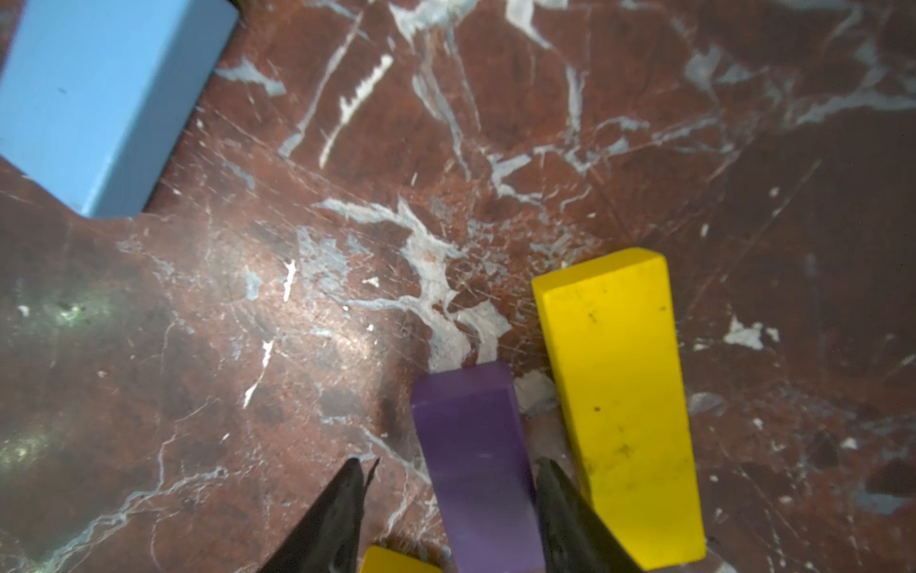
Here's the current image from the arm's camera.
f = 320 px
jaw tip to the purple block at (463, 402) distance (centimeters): 2.3
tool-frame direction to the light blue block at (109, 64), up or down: up
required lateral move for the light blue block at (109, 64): left
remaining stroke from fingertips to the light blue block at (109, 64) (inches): 0.8
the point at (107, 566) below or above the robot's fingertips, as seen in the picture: below
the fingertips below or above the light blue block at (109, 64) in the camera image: below
